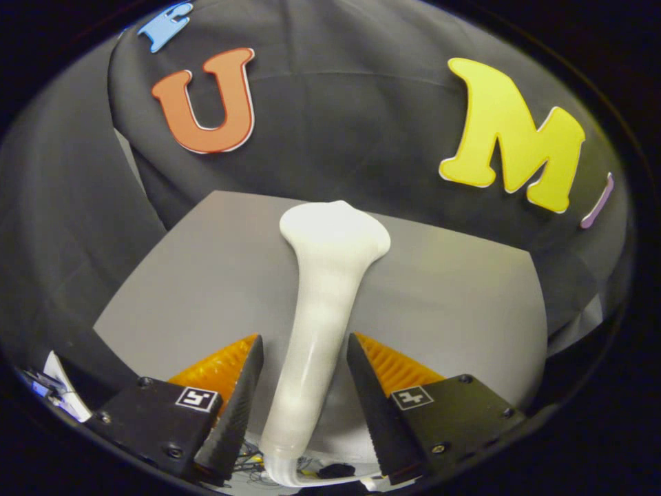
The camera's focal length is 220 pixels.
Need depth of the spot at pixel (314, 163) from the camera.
In this image, the depth of the spot at pixel (314, 163) is roughly 42.0cm.
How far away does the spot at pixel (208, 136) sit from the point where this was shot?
From the lens, the spot at pixel (208, 136) is about 38.4cm away.
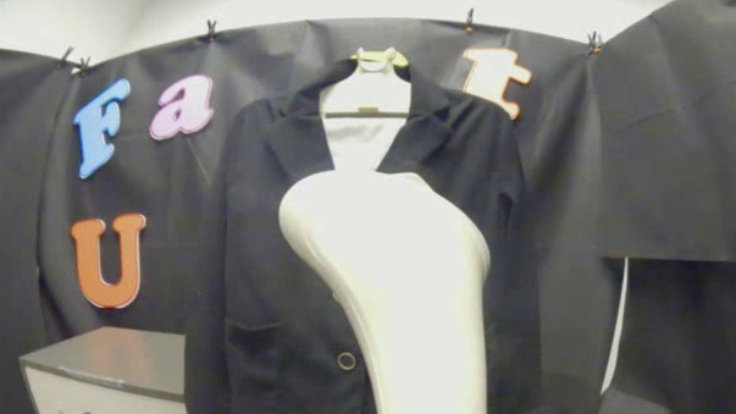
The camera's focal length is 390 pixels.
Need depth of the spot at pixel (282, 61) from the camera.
In this image, the depth of the spot at pixel (282, 61) is roughly 106.3cm.
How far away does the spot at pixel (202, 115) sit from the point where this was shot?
From the lens, the spot at pixel (202, 115) is about 104.0cm away.
